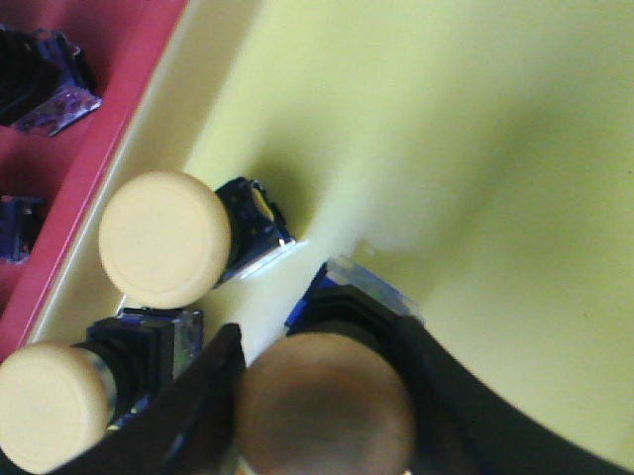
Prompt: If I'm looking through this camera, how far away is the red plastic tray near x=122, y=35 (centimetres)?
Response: 22 centimetres.

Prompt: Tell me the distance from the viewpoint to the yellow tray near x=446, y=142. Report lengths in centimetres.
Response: 19 centimetres.

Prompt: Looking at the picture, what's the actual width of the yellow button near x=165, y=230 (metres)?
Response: 0.04 metres.

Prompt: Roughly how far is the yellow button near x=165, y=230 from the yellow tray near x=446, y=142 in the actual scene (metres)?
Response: 0.11 metres.

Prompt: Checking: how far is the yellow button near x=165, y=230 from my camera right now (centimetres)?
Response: 13 centimetres.

